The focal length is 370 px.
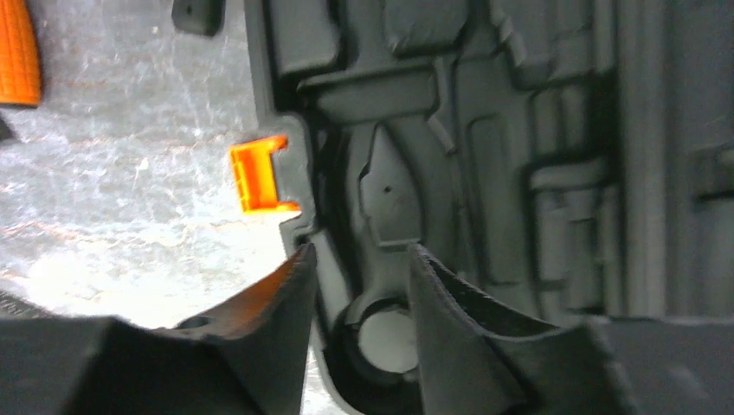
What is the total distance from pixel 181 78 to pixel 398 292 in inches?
6.33

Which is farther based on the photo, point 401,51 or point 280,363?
point 401,51

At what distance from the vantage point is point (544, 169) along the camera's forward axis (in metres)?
0.145

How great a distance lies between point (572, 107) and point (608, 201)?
1.70 inches

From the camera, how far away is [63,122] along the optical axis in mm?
219

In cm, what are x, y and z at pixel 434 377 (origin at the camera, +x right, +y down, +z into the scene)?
(1.8, 4.4, 9.8)

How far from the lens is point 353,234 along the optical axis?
180 mm

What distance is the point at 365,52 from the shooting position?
16.7 cm

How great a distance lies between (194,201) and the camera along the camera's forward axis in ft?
0.696

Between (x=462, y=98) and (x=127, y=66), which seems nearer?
(x=462, y=98)

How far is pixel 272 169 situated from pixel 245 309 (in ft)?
0.292

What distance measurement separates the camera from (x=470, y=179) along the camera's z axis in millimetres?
159

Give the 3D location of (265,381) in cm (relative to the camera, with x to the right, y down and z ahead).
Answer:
(-2.0, 3.5, 7.5)

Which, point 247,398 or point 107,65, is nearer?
point 247,398

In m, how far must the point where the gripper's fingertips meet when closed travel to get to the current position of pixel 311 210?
0.030

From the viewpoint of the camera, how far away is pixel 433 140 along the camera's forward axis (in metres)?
0.167

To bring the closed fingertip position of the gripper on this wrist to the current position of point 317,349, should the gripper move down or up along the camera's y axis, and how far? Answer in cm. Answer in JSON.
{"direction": "down", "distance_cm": 5.0}

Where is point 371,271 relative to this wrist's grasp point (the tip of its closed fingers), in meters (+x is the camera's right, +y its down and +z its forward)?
(0.004, 0.014, 0.037)

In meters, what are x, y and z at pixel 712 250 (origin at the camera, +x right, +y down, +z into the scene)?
(0.134, 0.016, 0.143)

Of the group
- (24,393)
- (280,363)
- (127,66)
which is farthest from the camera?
(127,66)

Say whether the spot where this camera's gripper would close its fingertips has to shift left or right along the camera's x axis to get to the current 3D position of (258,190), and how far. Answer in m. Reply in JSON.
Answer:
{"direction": "left", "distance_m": 0.052}

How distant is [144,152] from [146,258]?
0.064m

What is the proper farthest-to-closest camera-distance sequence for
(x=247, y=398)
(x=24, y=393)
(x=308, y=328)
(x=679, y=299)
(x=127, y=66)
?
(x=127, y=66) > (x=679, y=299) > (x=308, y=328) > (x=247, y=398) > (x=24, y=393)

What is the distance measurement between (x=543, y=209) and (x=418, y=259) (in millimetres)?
60

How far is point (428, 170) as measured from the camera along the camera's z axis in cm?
16.6

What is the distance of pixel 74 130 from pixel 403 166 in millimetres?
197

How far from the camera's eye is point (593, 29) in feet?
0.435
